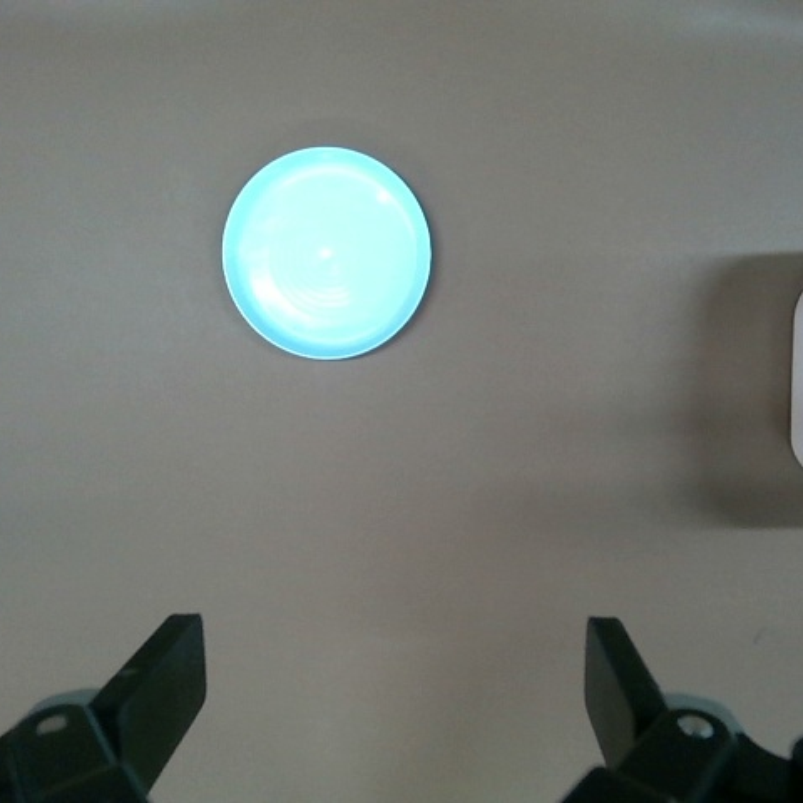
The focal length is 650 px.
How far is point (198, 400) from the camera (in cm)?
60.5
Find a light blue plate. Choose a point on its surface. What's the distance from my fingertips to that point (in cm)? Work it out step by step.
Where the fingertips would meet: at (394, 653), depth ≈ 16.4 cm
Light blue plate: at (327, 233), depth ≈ 58.6 cm
Ahead = object depth - fingertip depth = 58.6 - 16.4 = 42.2 cm
Right of the fingertips ≈ -8.8 cm
Down from the fingertips ≈ -22.1 cm
Total distance = √(ahead² + right² + down²) = √(42.2² + (-8.8)² + (-22.1)²) = 48.4 cm
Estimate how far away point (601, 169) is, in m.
0.584
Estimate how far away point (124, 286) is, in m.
0.594
